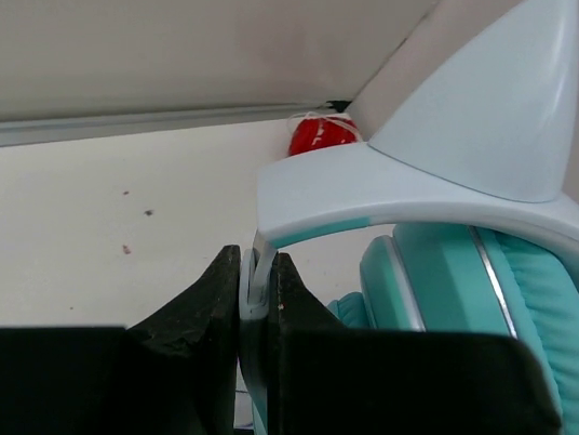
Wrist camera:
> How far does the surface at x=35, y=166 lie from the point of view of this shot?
58.9 cm
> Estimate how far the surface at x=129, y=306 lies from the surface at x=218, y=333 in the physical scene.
52.6 cm
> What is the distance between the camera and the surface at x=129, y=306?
56.7 cm
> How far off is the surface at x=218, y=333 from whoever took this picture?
9.1 cm
